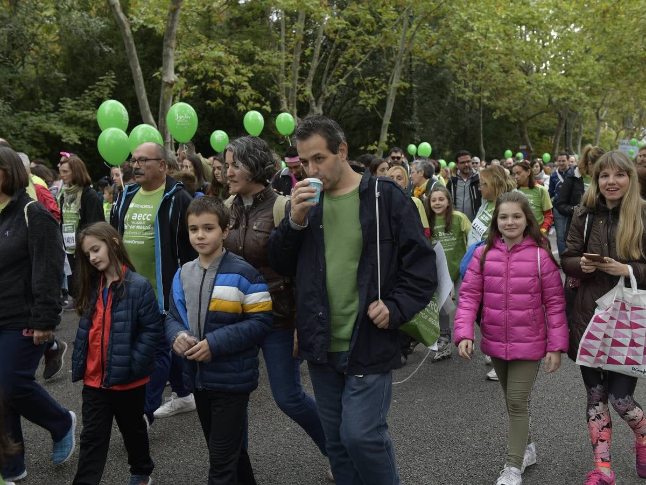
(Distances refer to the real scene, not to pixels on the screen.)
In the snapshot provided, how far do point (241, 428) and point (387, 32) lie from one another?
18828mm

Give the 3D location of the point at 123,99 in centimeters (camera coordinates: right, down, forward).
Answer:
(-750, -538, 2303)

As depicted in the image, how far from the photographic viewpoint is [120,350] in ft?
11.0

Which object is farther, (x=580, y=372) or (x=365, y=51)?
(x=365, y=51)

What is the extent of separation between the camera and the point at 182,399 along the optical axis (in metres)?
5.03

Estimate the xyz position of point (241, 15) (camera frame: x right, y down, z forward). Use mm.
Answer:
(-2872, -8044, 21685)

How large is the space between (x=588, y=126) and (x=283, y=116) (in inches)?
1842

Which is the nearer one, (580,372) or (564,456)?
(564,456)

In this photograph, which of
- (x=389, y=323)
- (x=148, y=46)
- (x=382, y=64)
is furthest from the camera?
(x=382, y=64)

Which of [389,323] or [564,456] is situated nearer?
[389,323]

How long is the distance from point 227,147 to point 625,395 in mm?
2750

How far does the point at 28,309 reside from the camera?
3.71 metres

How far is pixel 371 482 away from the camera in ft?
9.24

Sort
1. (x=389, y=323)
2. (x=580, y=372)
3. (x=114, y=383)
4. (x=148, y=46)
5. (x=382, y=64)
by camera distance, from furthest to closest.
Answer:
(x=382, y=64), (x=148, y=46), (x=580, y=372), (x=114, y=383), (x=389, y=323)

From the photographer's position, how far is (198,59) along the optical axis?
51.6ft

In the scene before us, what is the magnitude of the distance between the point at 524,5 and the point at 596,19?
10.3ft

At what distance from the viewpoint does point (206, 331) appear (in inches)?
125

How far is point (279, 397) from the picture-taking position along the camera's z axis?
3.46 m

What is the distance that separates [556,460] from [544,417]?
74 cm

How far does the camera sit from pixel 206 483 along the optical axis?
3800mm

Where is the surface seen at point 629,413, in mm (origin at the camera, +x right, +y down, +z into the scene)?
(1805, 1005, 3598)

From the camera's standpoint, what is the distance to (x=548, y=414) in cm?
477

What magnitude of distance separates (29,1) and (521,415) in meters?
20.5
